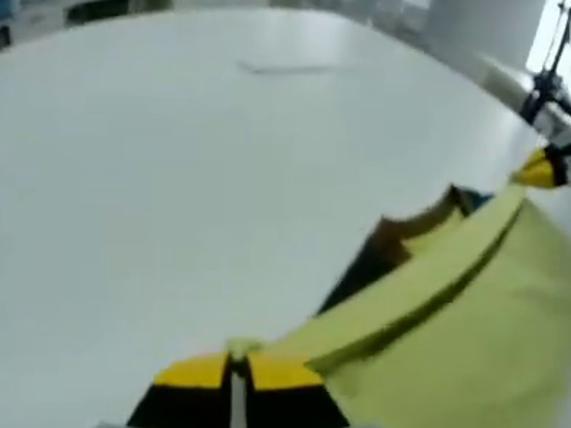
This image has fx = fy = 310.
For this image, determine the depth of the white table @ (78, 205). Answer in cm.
18.4 cm
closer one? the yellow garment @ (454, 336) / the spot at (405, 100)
the yellow garment @ (454, 336)
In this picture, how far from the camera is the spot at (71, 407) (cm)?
9.8 cm
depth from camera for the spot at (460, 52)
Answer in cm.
356.8 cm
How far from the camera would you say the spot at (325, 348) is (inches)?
5.2 in
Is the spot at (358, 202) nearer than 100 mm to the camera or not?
no
